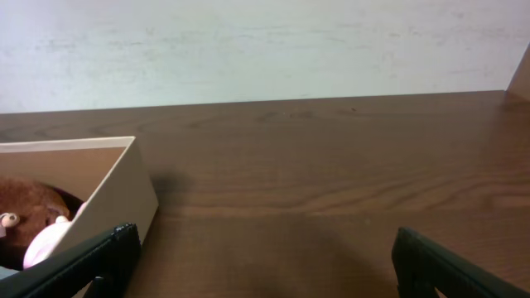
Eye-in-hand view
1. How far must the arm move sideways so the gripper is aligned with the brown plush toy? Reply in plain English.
22.6 cm left, approximately.
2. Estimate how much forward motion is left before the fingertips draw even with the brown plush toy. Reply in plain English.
Still 14.0 cm.
